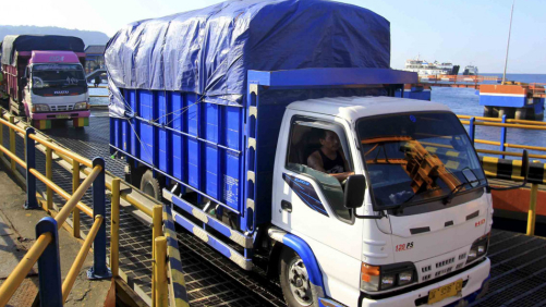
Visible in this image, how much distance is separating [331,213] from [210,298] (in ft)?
5.70

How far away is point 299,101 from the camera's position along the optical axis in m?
5.22

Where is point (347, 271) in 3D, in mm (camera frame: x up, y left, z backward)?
(-987, -616, -4243)

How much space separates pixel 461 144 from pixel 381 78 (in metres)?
1.37

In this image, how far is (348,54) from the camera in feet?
20.0

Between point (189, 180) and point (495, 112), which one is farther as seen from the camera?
point (495, 112)

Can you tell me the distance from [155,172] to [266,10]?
333cm

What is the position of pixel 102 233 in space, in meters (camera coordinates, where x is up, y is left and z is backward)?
(-0.68, 1.45, -4.23)

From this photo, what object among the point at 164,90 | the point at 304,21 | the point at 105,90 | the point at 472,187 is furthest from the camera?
the point at 105,90

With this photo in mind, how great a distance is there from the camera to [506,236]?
25.5 feet

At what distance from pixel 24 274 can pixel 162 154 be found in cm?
515

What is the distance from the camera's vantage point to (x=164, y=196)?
727 centimetres

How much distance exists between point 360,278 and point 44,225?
2.54 metres

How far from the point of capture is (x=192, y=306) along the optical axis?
5.03 m

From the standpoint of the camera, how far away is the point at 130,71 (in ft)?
26.5

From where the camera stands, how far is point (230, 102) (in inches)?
218

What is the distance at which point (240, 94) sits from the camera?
17.6ft

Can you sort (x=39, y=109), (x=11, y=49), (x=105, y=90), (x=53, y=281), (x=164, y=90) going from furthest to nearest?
(x=105, y=90) → (x=11, y=49) → (x=39, y=109) → (x=164, y=90) → (x=53, y=281)

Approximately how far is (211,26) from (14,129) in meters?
3.39

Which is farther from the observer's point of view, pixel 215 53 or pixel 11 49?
pixel 11 49

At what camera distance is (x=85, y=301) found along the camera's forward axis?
3820 mm

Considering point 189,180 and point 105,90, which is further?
point 105,90

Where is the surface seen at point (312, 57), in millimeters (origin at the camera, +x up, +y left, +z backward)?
(1118, -452, -5874)
